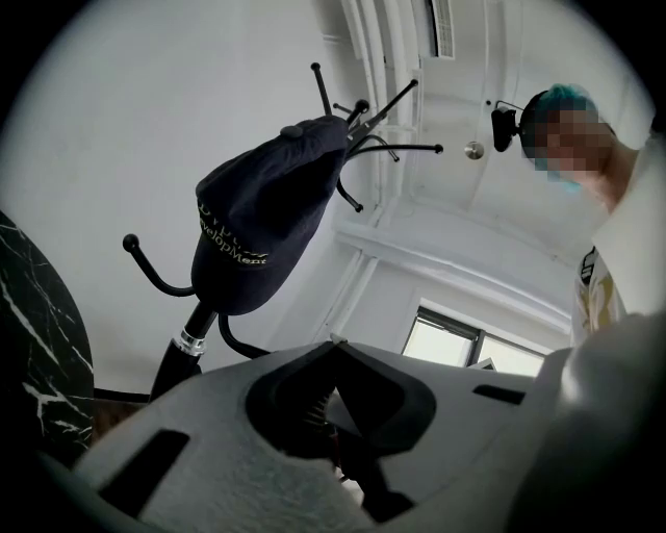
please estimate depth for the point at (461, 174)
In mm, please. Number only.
1547

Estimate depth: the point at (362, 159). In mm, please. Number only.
1578

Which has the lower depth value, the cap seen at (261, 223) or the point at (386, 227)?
cap seen at (261, 223)

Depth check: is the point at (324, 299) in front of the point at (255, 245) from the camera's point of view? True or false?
False

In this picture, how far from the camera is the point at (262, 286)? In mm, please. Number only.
169

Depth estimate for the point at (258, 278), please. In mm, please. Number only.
155

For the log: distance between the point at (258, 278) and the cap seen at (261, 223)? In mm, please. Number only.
70

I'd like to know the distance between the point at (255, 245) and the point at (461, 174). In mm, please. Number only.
2540

